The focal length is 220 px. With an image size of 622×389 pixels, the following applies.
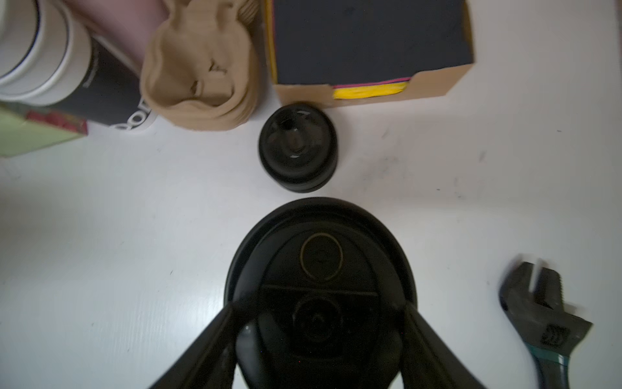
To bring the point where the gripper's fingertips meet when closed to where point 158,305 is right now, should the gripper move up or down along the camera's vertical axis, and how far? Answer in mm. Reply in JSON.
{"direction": "down", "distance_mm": 76}

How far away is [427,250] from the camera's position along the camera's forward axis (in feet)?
0.846

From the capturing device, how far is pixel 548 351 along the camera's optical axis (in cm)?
22.9

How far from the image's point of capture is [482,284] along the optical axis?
25.1cm

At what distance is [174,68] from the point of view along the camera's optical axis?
23.2cm

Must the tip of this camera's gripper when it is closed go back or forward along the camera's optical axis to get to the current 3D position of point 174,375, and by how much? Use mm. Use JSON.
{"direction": "back", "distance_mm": 35}

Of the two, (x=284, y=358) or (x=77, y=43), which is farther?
(x=77, y=43)

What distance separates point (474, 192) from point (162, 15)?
1.333 feet

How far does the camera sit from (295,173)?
0.739ft

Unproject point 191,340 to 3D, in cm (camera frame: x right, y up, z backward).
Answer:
(-14.3, -16.2, -25.5)

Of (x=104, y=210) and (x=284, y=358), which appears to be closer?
(x=284, y=358)

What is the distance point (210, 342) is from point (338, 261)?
50 millimetres

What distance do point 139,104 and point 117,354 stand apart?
0.896 ft

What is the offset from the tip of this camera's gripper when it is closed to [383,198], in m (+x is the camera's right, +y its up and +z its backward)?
(0.084, 0.043, -0.171)

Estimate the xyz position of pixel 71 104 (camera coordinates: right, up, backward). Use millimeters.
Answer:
(-220, 74, -198)

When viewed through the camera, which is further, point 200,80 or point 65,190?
point 65,190

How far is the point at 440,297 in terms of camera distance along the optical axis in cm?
25.2

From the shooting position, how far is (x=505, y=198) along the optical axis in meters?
0.261

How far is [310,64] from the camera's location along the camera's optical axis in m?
0.233

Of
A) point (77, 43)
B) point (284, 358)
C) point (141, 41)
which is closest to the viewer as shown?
point (284, 358)

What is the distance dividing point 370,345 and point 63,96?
289 millimetres

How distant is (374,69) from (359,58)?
0.064 ft

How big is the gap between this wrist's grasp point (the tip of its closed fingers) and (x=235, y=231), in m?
0.198

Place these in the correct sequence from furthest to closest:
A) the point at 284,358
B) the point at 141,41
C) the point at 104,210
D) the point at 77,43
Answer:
the point at 104,210 > the point at 141,41 > the point at 77,43 > the point at 284,358

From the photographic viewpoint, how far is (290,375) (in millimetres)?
78

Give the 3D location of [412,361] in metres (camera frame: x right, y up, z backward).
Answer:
(0.037, -0.059, -0.082)

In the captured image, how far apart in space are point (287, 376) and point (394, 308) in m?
0.045
